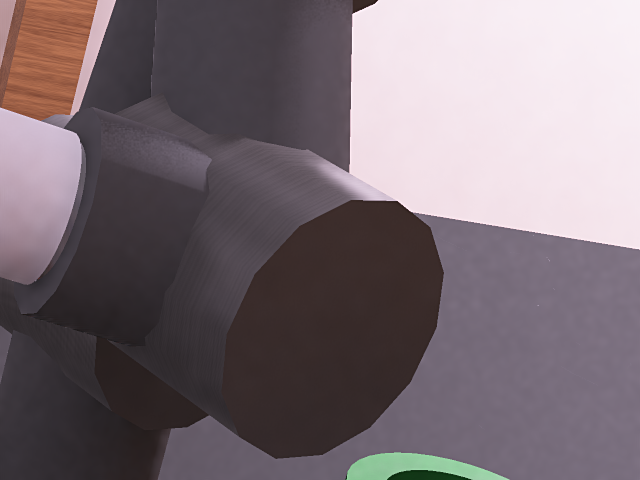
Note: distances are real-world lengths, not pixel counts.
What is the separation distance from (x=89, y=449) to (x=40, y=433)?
0.020 m

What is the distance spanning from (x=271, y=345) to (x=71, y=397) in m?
0.182

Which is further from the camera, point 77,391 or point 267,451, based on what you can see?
point 77,391

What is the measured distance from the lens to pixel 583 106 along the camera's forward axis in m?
3.782

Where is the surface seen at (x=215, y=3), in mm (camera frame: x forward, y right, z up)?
(808, -37, 84)

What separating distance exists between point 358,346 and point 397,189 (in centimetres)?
315.8

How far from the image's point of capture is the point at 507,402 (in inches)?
51.84

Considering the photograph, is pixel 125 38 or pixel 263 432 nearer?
pixel 263 432

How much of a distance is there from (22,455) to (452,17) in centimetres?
297.2

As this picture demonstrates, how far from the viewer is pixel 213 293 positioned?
733 mm

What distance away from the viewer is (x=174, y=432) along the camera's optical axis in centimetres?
114.5

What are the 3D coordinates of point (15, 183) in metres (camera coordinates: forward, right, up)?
(0.733, -0.098, 0.018)

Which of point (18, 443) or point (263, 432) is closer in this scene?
point (263, 432)

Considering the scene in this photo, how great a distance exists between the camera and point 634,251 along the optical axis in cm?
170.5

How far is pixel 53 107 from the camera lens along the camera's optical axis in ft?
13.211

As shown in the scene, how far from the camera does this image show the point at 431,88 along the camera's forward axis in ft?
12.684

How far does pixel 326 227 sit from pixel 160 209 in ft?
0.180

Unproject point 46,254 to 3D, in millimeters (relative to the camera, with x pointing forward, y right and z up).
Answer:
(743, -89, -5)

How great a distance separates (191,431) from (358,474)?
103mm

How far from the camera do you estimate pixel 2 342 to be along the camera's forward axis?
119.8cm

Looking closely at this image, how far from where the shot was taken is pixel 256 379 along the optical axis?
2.436ft
